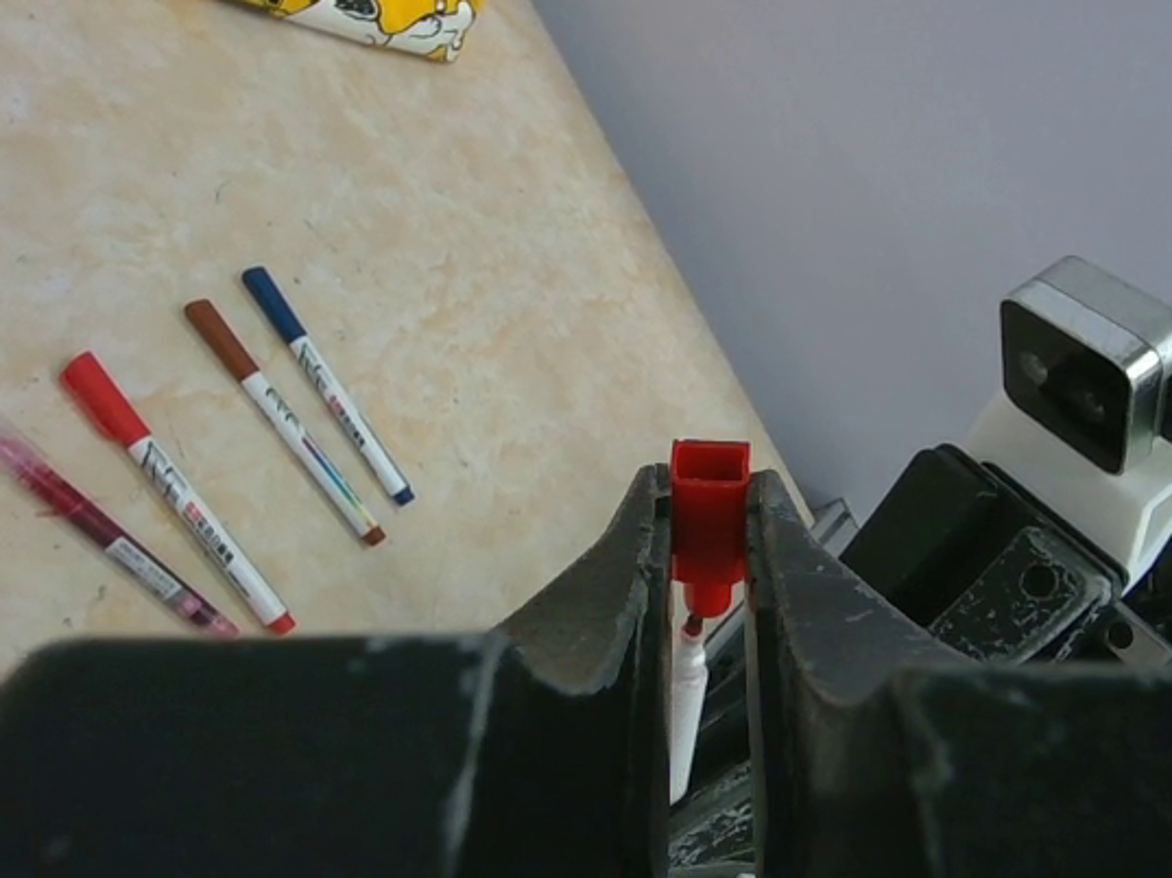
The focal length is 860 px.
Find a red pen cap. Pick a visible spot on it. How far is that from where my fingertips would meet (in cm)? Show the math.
Where the fingertips would meet: at (715, 491), depth ≈ 14.9 cm
Red pen cap: at (84, 378), depth ≈ 33.8 cm
Ahead = object depth − fingertip depth = 33.8 − 14.9 = 18.9 cm
Right of the fingertips ≈ -25.2 cm
Down from the fingertips ≈ -2.0 cm
Total distance = √(ahead² + right² + down²) = √(18.9² + (-25.2)² + (-2.0)²) = 31.6 cm
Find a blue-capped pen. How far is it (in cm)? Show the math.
Position in the image: (258, 282)
Edge pixels: (249, 268), (408, 500)
Span in pixels = √((408 − 249)² + (500 − 268)²) = 281 px
Physical span ≈ 14.1 cm
Distance from the camera = focal length × physical span ÷ span in pixels = 860 × 14.1 ÷ 281 = 43.2 cm
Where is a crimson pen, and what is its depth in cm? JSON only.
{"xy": [22, 457], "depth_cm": 31.3}
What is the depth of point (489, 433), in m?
0.52
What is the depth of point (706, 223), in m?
0.83
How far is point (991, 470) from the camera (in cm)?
23.1
